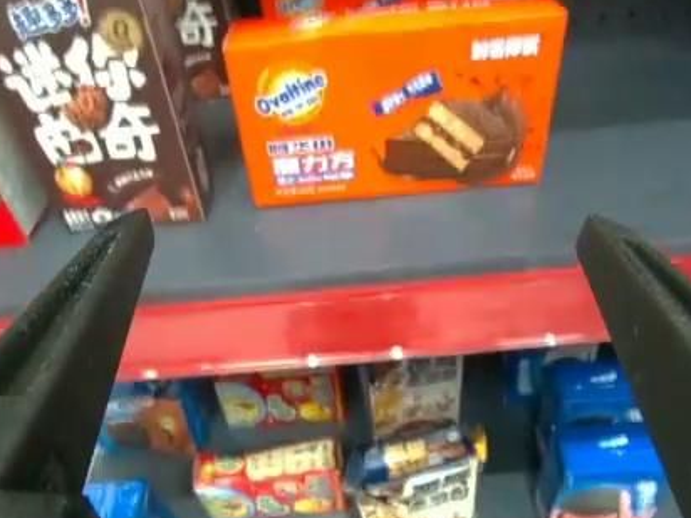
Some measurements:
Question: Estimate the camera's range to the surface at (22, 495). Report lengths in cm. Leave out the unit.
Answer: 6.2

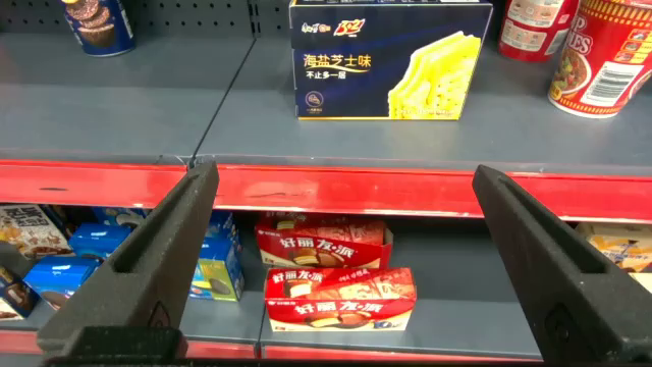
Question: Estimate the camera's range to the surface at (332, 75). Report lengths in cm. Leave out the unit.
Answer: 31.4

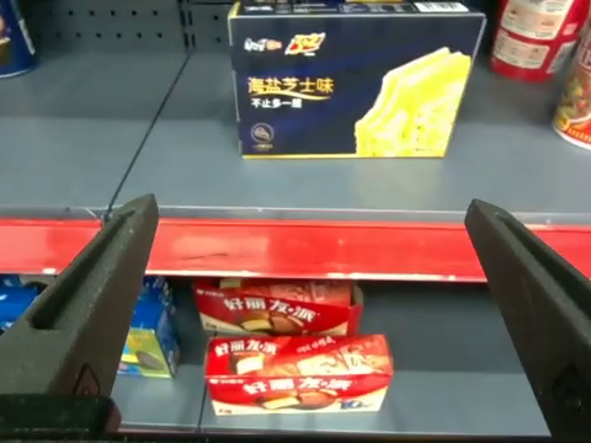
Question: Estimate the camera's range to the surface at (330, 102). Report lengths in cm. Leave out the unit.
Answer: 30.1

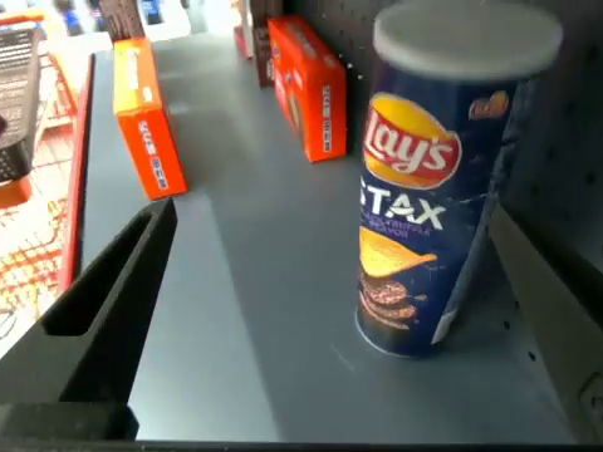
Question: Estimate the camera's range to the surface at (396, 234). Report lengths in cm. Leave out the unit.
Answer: 22.2

